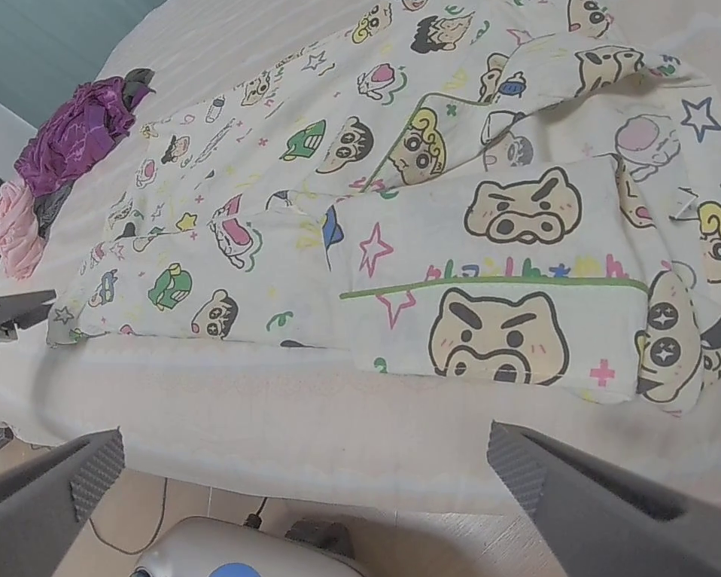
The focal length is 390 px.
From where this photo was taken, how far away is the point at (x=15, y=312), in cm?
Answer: roughly 33.2 centimetres
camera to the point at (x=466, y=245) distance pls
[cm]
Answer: roughly 16.5 centimetres
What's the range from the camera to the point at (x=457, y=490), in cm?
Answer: roughly 18.5 centimetres
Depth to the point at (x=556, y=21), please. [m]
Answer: roughly 0.229 metres
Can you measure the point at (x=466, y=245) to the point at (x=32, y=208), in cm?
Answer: roughly 85.9 centimetres
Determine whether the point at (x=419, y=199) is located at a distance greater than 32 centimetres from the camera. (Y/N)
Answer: N
